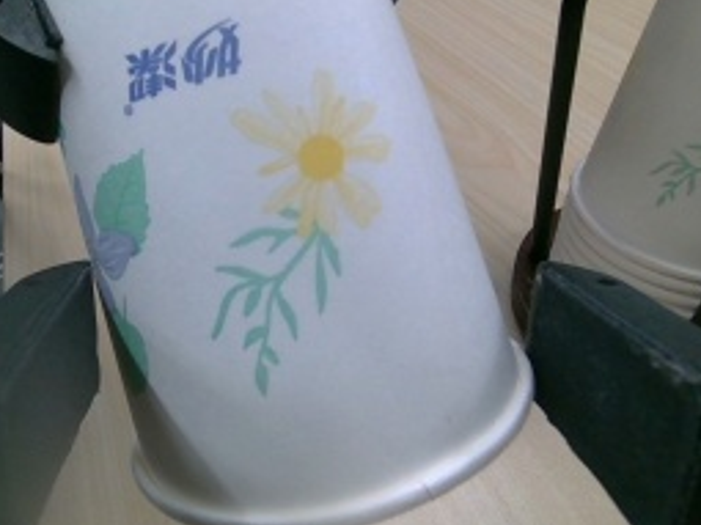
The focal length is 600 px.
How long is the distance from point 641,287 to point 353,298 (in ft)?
0.461

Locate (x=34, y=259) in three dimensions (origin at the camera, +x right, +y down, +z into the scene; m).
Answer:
(-0.156, -0.001, 0.276)

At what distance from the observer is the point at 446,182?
0.298 ft

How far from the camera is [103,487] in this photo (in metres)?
0.194

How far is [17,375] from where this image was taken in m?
0.061

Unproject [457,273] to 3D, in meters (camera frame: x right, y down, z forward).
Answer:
(0.015, 0.002, 0.088)

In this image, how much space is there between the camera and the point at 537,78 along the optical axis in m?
0.369

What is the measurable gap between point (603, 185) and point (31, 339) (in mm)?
171

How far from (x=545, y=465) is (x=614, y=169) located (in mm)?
94

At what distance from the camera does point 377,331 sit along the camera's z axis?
80mm

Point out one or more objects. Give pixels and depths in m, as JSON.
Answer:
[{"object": "cup", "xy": [284, 229], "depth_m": 0.077}]

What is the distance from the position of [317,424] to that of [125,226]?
0.123 feet

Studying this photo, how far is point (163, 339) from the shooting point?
0.264 feet

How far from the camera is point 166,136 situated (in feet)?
0.245

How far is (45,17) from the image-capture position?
0.240 feet
